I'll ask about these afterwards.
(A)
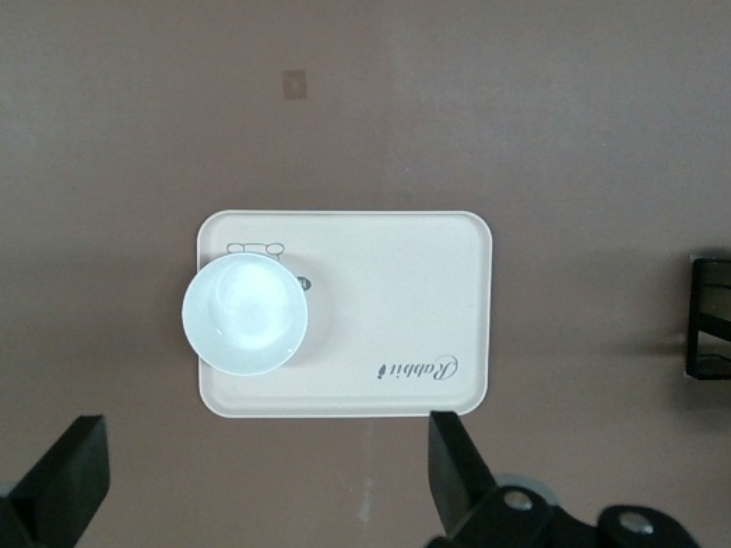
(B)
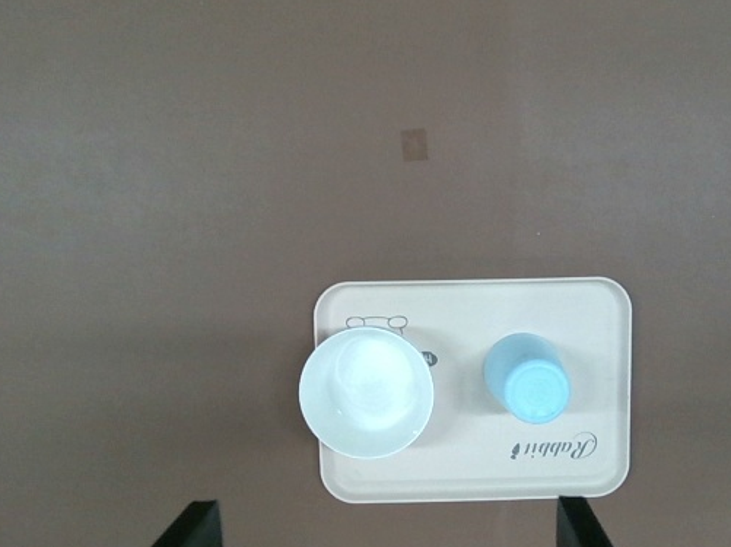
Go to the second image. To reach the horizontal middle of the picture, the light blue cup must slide left.
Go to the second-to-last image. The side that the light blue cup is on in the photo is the left.
